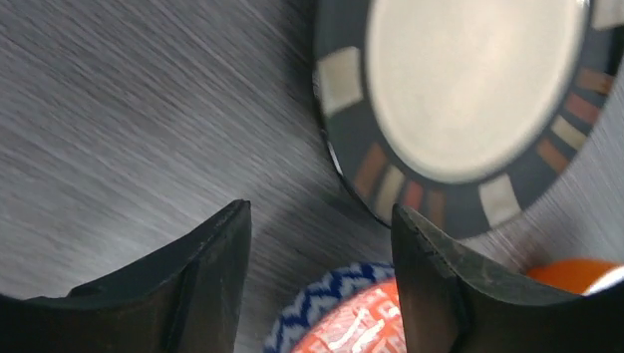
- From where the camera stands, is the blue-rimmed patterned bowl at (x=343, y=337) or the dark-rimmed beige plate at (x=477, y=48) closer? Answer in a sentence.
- The blue-rimmed patterned bowl is closer.
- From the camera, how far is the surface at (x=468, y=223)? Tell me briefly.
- About 24.5 cm from the camera.
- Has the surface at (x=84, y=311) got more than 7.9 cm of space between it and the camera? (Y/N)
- N
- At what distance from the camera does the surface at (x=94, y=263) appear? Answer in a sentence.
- The camera is 17.9 cm from the surface at (x=94, y=263).
